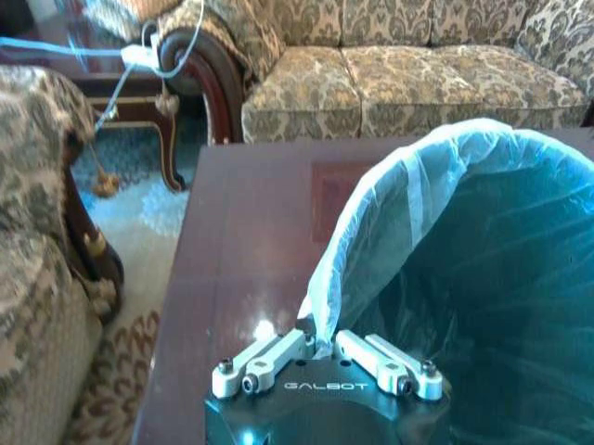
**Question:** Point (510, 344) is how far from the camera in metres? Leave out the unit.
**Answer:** 0.31

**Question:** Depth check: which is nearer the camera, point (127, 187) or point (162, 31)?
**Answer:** point (162, 31)

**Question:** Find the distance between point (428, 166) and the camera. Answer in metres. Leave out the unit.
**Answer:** 0.22

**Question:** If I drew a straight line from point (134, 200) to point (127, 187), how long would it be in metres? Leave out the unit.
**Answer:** 0.11

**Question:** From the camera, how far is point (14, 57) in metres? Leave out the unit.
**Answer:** 1.32

